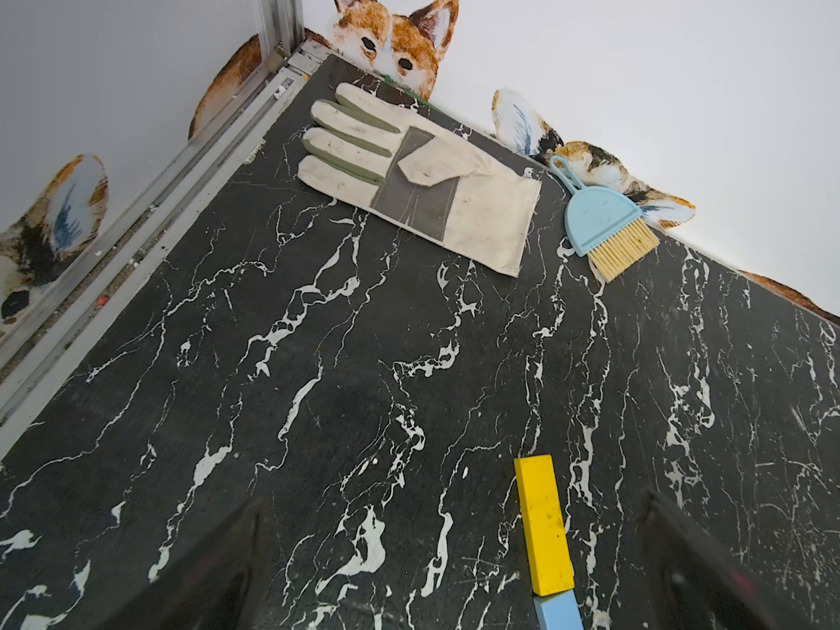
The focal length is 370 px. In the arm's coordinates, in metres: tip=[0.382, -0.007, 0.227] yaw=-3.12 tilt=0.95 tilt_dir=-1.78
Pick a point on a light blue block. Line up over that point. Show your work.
Light blue block: pixel (557, 609)
Spot straight below the gripper: (372, 499)
Error right in the image ~ 0.139 m
Error up in the image ~ -0.069 m
Image right, in the arm's axes = (cos(yaw), sin(yaw)) = (cos(-3.12), sin(-3.12)) = (-1.000, -0.022)
Image up, in the arm's axes = (-sin(yaw), cos(yaw)) = (0.022, -1.000)
Move = error right * image right + error up * image up = 0.139 * (-1.000, -0.022) + (-0.069) * (0.022, -1.000) = (-0.141, 0.066) m
Target = tip + move = (0.382, -0.007) + (-0.141, 0.066) = (0.241, 0.059) m
Distance to move = sqrt((-0.141)**2 + 0.066**2) = 0.156 m
Lined up already (within 0.02 m)? 0.156 >= 0.02, so no
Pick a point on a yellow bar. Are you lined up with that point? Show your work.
Yellow bar: pixel (538, 493)
Spot straight below the gripper: (372, 499)
Error right in the image ~ 0.131 m
Error up in the image ~ 0.003 m
Image right, in the arm's axes = (cos(yaw), sin(yaw)) = (cos(-3.12), sin(-3.12)) = (-1.000, -0.022)
Image up, in the arm's axes = (-sin(yaw), cos(yaw)) = (0.022, -1.000)
Move = error right * image right + error up * image up = 0.131 * (-1.000, -0.022) + 0.003 * (0.022, -1.000) = (-0.131, -0.006) m
Target = tip + move = (0.382, -0.007) + (-0.131, -0.006) = (0.251, -0.013) m
Distance to move = sqrt((-0.131)**2 + (-0.006)**2) = 0.131 m
Lined up (within 0.02 m)? 0.131 >= 0.02, so no
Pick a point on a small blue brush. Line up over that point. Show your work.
Small blue brush: pixel (609, 232)
Spot straight below the gripper: (372, 499)
Error right in the image ~ 0.251 m
Error up in the image ~ 0.264 m
Image right, in the arm's axes = (cos(yaw), sin(yaw)) = (cos(-3.12), sin(-3.12)) = (-1.000, -0.022)
Image up, in the arm's axes = (-sin(yaw), cos(yaw)) = (0.022, -1.000)
Move = error right * image right + error up * image up = 0.251 * (-1.000, -0.022) + 0.264 * (0.022, -1.000) = (-0.245, -0.270) m
Target = tip + move = (0.382, -0.007) + (-0.245, -0.270) = (0.137, -0.277) m
Distance to move = sqrt((-0.245)**2 + (-0.270)**2) = 0.365 m
Lined up already (within 0.02 m)? 0.365 >= 0.02, so no
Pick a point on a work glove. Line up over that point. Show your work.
Work glove: pixel (386, 160)
Spot straight below the gripper: (372, 499)
Error right in the image ~ -0.014 m (measured in the arm's xy plane; from this camera angle, the point appears right of the landing spot)
Error up in the image ~ 0.298 m
Image right, in the arm's axes = (cos(yaw), sin(yaw)) = (cos(-3.12), sin(-3.12)) = (-1.000, -0.022)
Image up, in the arm's axes = (-sin(yaw), cos(yaw)) = (0.022, -1.000)
Move = error right * image right + error up * image up = -0.014 * (-1.000, -0.022) + 0.298 * (0.022, -1.000) = (0.021, -0.298) m
Target = tip + move = (0.382, -0.007) + (0.021, -0.298) = (0.403, -0.305) m
Distance to move = sqrt(0.021**2 + (-0.298)**2) = 0.299 m
Lined up already (within 0.02 m)? 0.299 >= 0.02, so no
